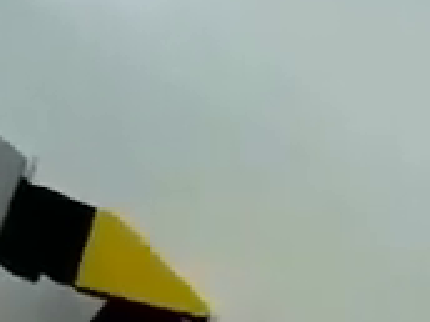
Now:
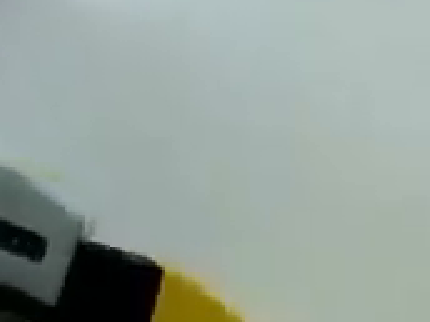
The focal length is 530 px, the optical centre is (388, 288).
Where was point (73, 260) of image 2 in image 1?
[15, 194]
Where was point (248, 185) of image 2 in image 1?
[190, 150]
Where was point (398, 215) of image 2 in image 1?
[326, 179]
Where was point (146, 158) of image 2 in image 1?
[98, 124]
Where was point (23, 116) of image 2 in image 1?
out of view
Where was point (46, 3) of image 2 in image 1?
out of view
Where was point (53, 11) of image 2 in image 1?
out of view
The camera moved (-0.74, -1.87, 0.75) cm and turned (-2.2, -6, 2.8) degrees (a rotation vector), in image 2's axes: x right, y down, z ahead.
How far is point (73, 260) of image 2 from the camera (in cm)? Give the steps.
Match in image 1: (15, 194)
Lens distortion: too large to triangulate
Estimated depth ≈ 10.5 cm
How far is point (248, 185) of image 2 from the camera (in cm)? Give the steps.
Match in image 1: (190, 150)
Lens distortion: too large to triangulate
Estimated depth ≈ 17.7 cm
